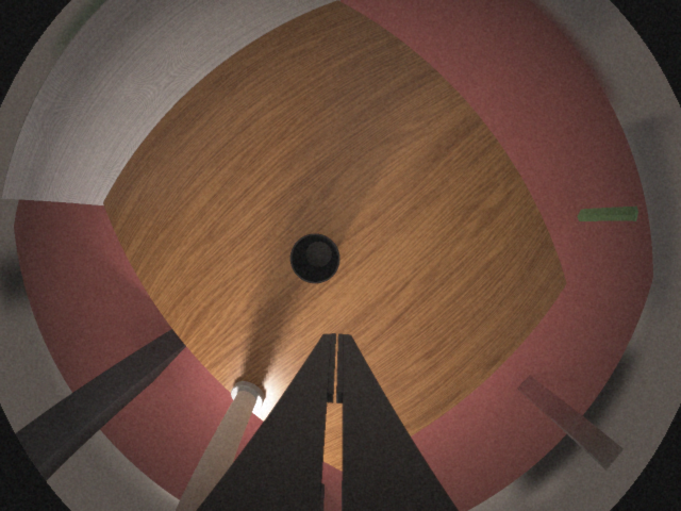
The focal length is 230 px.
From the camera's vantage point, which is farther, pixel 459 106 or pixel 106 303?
pixel 106 303

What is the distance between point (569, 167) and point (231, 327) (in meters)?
2.47

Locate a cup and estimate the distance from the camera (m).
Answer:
[315,258], 0.468 m

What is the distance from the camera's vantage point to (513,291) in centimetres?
49.2

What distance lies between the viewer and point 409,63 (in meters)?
0.43

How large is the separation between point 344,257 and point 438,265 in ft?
0.69

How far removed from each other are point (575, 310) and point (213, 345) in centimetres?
257.7

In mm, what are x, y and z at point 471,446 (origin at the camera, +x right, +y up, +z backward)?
(1211, -1761, -1361)

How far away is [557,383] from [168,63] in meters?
3.33

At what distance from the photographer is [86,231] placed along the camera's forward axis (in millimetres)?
1107

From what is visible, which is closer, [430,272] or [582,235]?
[430,272]

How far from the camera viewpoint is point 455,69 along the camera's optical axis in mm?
1082

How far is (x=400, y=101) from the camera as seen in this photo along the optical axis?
0.44 meters

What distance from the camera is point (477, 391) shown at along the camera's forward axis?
128.9cm

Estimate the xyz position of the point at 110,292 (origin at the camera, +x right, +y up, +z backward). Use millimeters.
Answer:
(-1823, -291, -1160)

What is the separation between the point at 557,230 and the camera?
3.932 feet

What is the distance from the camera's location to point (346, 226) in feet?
1.53
